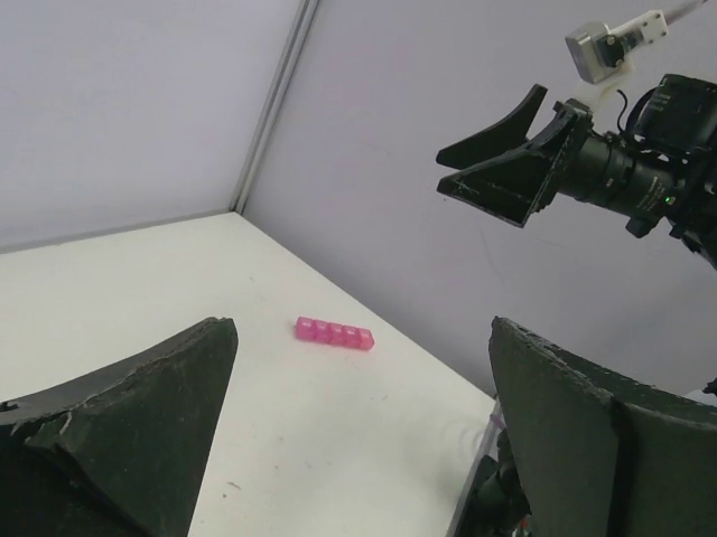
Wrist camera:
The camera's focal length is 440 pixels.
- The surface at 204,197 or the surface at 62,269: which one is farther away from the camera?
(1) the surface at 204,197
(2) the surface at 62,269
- 1
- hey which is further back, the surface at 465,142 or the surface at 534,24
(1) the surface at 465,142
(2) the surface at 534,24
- 2
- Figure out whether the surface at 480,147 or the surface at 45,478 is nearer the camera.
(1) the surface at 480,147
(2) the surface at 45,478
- 2
